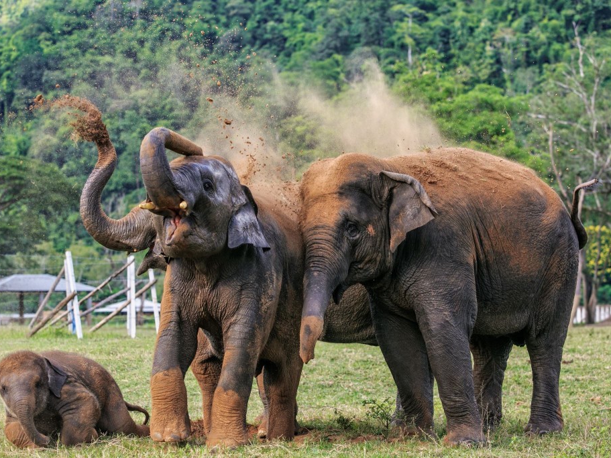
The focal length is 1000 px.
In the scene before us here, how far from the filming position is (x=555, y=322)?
33.5 ft

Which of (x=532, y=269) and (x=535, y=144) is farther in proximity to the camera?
(x=535, y=144)

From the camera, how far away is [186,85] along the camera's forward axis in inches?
1084

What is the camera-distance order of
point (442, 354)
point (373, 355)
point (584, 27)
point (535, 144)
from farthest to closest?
1. point (584, 27)
2. point (535, 144)
3. point (373, 355)
4. point (442, 354)

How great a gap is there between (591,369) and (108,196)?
3843 centimetres

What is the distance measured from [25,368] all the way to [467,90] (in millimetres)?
42474

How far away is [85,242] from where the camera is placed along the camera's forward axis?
53.9 meters

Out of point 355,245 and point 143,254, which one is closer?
point 355,245

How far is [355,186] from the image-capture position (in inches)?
351

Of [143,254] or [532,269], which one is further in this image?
[143,254]

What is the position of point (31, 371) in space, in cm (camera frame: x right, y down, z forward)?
(-252, 131, 919)

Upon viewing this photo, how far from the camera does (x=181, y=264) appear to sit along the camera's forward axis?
27.2 ft

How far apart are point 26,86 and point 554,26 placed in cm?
3150

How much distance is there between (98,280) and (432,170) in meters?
40.8

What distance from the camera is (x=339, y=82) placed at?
53.2 metres

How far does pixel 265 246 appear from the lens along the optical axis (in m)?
8.25

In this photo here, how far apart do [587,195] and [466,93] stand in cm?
686

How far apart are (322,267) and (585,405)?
544 cm

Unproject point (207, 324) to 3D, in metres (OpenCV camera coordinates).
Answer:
(-0.83, 0.80, 8.46)

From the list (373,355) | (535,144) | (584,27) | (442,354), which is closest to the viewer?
(442,354)

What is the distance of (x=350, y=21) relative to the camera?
6974cm

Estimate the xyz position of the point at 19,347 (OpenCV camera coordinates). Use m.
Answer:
(-5.43, 2.24, 18.94)

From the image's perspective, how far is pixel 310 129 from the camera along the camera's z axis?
23.7m
